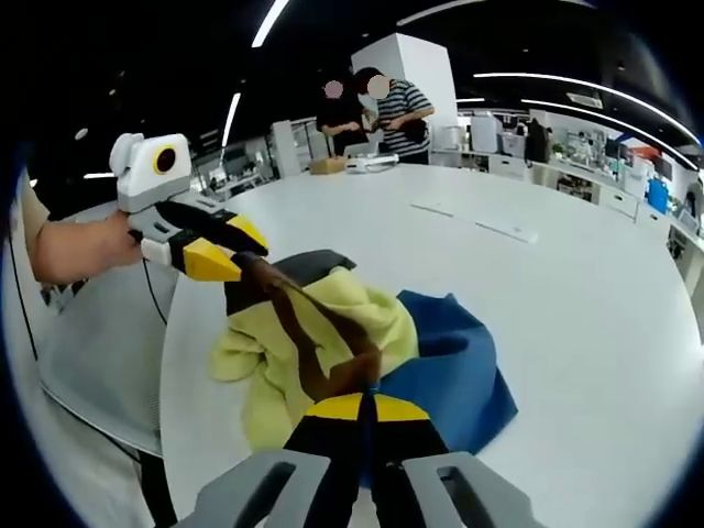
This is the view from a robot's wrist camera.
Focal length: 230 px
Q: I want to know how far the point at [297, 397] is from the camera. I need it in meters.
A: 0.148 meters.
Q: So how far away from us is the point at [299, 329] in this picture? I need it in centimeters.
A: 18.0 centimeters.
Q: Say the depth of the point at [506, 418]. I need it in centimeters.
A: 12.1 centimeters.
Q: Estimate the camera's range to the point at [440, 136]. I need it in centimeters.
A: 216.6 centimeters.
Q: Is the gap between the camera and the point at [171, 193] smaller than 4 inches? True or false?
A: False.
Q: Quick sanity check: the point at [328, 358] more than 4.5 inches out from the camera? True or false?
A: True.
